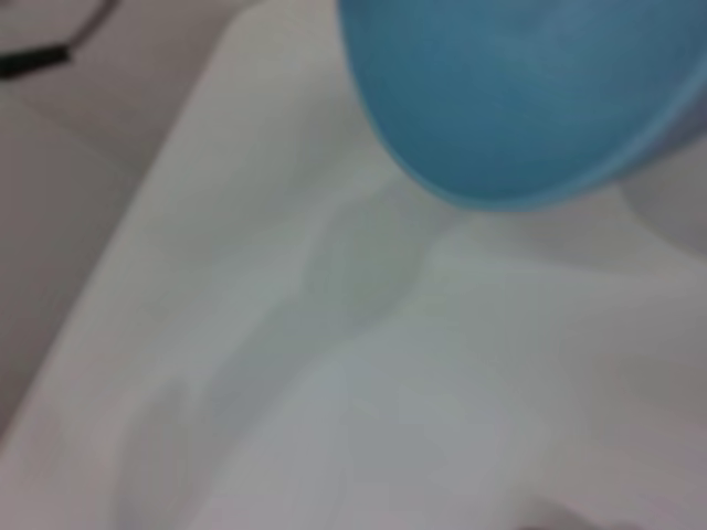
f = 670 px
How far off is the spot at <401, 184> from the spot at <362, 126>?
A. 3.2 centimetres
B. 6.9 centimetres

B

Which has the larger depth value, the spot at <401, 184> or the spot at <540, 219>?
A. the spot at <401, 184>
B. the spot at <540, 219>

A

What is the depth value of the spot at <362, 126>?
A. 21.1 centimetres
B. 42.4 centimetres

B

